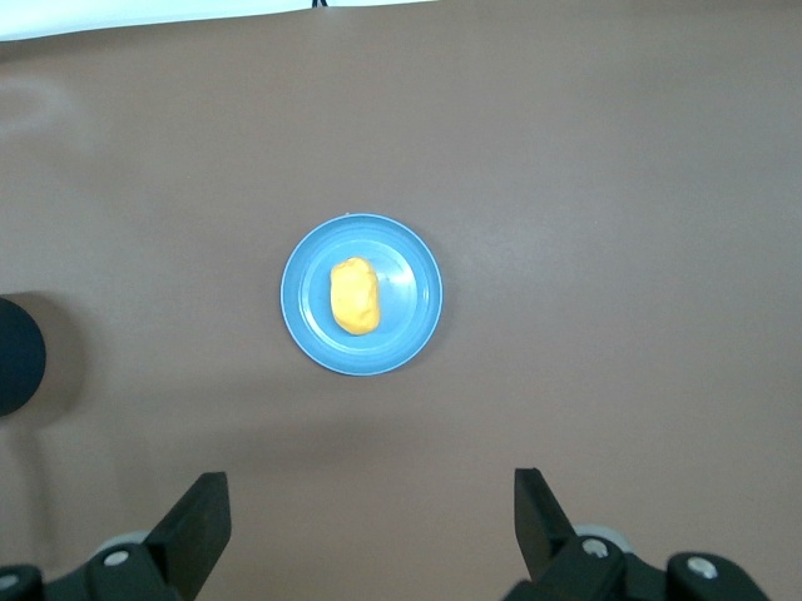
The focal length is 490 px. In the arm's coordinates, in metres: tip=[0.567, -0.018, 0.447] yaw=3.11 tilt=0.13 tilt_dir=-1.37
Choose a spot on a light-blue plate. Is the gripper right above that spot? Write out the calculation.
Light-blue plate: pixel (410, 284)
Going straight down, the gripper lands at: (403, 355)
Offset right in the picture: about 0.010 m
Offset up in the picture: about 0.087 m
Picture right, in the arm's axes = (cos(yaw), sin(yaw)) = (cos(3.11), sin(3.11)) = (-1.000, 0.032)
Picture up, in the arm's axes = (-sin(yaw), cos(yaw)) = (-0.032, -1.000)
Move = offset right * picture right + offset up * picture up = 0.010 * (-1.000, 0.032) + 0.087 * (-0.032, -1.000) = (-0.013, -0.087) m
New position = tip + move = (0.567, -0.018) + (-0.013, -0.087) = (0.554, -0.105) m
Length of the move = sqrt((-0.013)^2 + (-0.087)^2) = 0.088 m
Lined up (within 0.02 m)? 0.088 >= 0.02, so no
